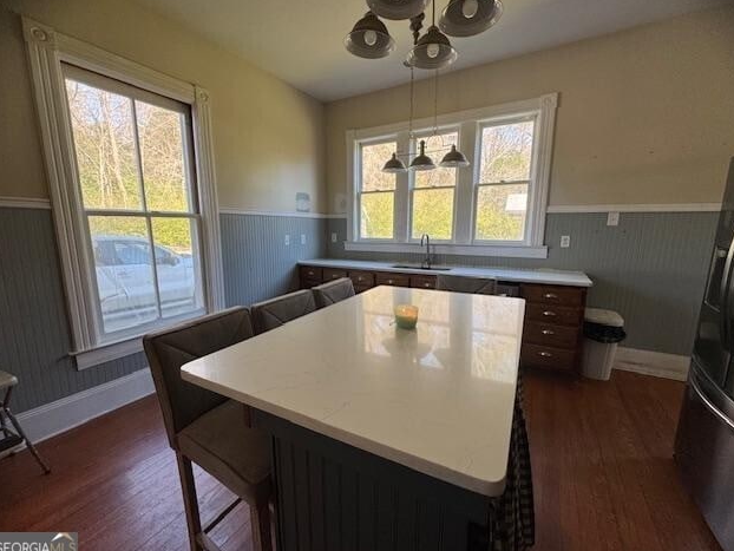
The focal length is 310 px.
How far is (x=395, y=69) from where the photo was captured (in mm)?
3074

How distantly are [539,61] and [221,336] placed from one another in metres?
3.38

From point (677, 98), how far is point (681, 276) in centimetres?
139

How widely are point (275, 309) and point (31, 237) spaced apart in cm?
155

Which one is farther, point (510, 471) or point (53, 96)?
point (53, 96)

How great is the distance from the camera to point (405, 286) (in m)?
3.08

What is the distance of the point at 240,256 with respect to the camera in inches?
121

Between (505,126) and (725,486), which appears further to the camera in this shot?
(505,126)

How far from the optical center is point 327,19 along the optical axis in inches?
91.5

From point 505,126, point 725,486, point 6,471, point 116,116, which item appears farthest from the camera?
point 505,126

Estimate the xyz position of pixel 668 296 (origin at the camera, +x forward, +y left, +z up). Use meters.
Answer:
(2.55, -2.50, -0.18)

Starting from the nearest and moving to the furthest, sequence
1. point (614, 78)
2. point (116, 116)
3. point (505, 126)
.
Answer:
point (116, 116) → point (614, 78) → point (505, 126)

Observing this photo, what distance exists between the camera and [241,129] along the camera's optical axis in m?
2.95

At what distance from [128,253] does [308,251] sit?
1948mm

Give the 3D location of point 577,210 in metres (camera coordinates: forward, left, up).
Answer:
(2.77, -1.89, 0.58)

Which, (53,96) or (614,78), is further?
(614,78)

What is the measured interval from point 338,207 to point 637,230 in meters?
3.06

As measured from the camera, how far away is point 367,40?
1241 millimetres

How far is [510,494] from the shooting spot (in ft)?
2.61

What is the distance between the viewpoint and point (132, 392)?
2316 millimetres

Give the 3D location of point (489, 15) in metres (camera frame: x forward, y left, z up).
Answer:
(1.09, -0.43, 0.91)

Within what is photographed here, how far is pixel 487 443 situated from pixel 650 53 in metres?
3.37

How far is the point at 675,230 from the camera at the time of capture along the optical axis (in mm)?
2477
